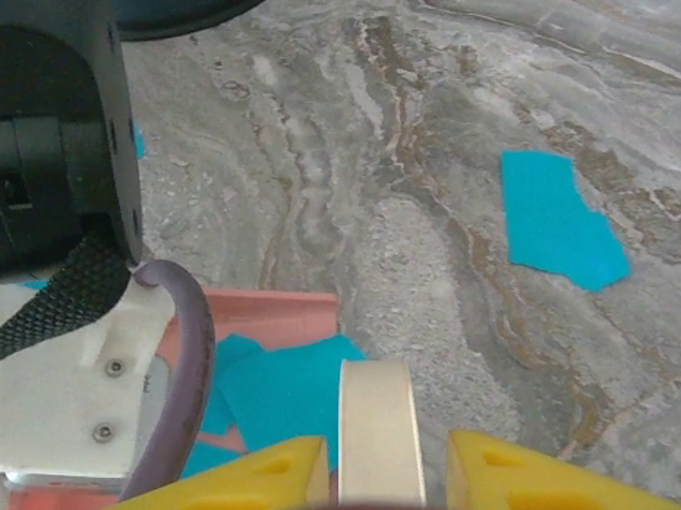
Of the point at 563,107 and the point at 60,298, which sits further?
the point at 563,107

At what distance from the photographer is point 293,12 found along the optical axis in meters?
0.419

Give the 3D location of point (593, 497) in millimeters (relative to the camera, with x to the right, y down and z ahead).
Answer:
(31, 29, 68)

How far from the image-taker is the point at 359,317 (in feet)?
0.970

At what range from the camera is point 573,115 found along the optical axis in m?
0.348

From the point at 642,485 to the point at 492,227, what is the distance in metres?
0.145

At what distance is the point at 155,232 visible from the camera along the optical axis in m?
0.334

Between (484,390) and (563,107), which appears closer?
(484,390)

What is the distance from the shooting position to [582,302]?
28.7 centimetres

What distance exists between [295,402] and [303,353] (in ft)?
0.079

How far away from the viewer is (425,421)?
26.7cm

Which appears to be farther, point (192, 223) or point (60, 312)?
point (192, 223)

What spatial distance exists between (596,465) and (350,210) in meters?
0.180

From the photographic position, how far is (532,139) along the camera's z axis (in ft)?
1.121

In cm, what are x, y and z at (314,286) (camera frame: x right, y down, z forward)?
(-1.4, 1.7, 30.7)

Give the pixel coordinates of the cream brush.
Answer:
[378,412]

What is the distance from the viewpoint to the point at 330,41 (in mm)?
400

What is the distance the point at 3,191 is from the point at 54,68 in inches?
0.83
